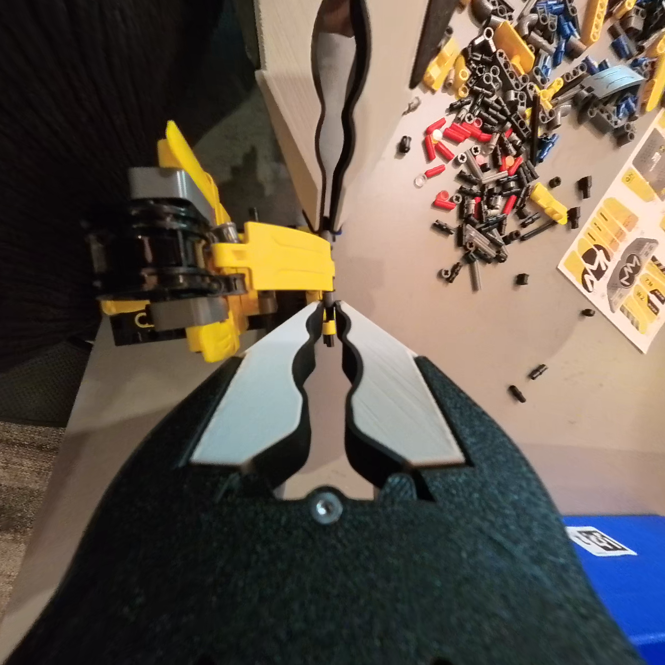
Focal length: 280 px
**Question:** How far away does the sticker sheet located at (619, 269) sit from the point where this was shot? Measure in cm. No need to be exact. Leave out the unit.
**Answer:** 25

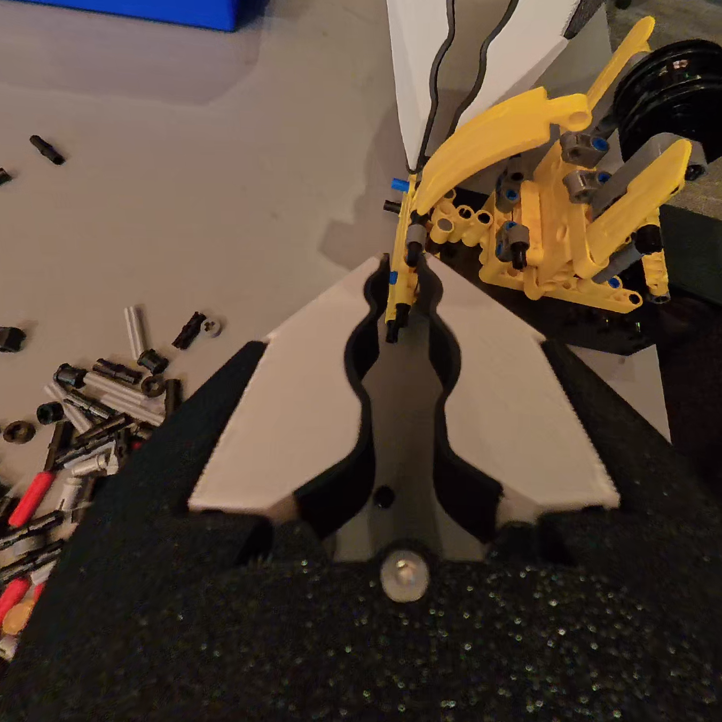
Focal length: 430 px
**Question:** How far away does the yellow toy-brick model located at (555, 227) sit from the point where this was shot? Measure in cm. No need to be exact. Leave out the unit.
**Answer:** 14

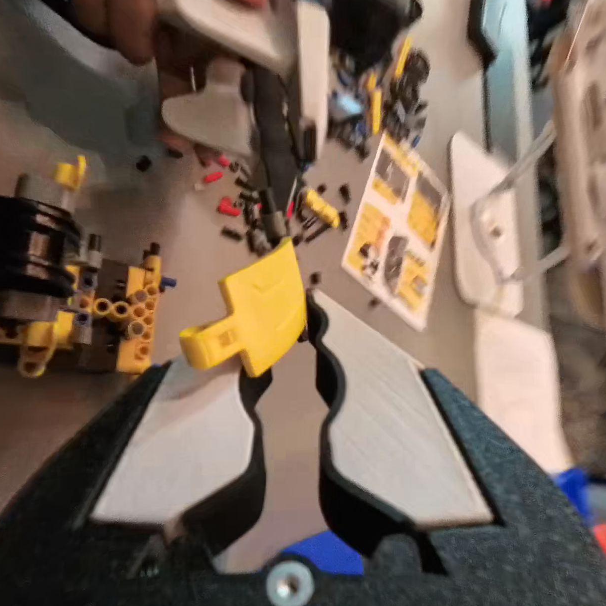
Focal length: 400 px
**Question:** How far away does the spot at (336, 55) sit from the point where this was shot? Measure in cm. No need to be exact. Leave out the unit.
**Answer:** 40

